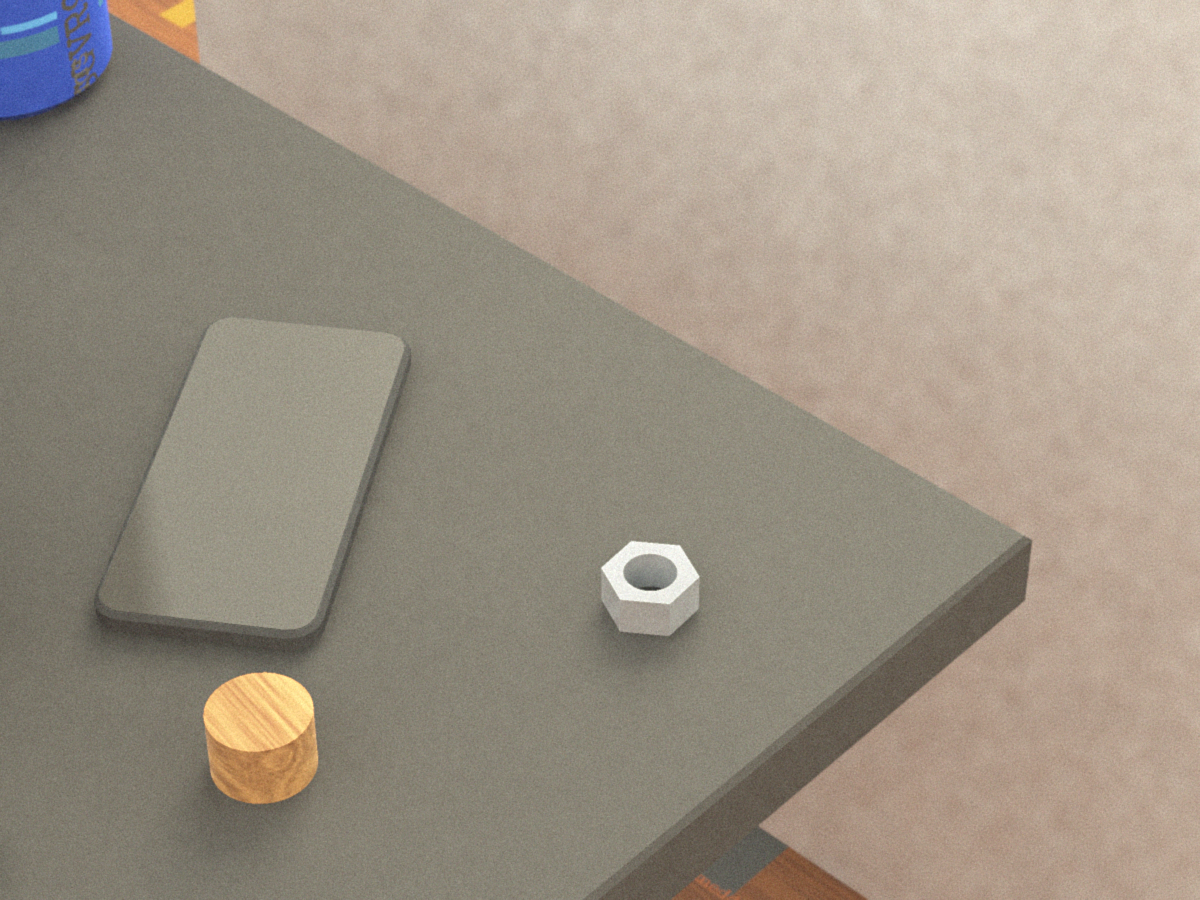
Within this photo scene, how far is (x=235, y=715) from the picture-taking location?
873 mm

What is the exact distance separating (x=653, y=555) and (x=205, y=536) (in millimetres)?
138

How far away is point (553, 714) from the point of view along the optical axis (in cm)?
90.2

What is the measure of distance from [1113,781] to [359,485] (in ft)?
1.997

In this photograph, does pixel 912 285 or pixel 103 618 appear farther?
pixel 912 285

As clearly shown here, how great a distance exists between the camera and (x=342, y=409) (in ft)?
3.260

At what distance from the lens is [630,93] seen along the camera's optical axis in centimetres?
146.1

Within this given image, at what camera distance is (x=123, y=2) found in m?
2.324

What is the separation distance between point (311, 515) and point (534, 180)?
616mm

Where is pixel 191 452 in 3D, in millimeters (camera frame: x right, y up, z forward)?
(-129, -1, 978)

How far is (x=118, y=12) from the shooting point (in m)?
2.314

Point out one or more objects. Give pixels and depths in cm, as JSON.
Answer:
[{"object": "phone", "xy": [256, 485], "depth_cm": 96.6}, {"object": "cylinder", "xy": [261, 738], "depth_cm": 86.6}]

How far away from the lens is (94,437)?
0.996 metres

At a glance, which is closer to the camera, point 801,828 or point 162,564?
point 162,564

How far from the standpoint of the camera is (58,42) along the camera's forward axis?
111.3 centimetres

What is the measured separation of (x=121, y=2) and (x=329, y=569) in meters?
1.463

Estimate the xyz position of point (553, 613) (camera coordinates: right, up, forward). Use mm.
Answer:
(-14, -49, 934)

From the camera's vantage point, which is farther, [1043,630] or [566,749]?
[1043,630]
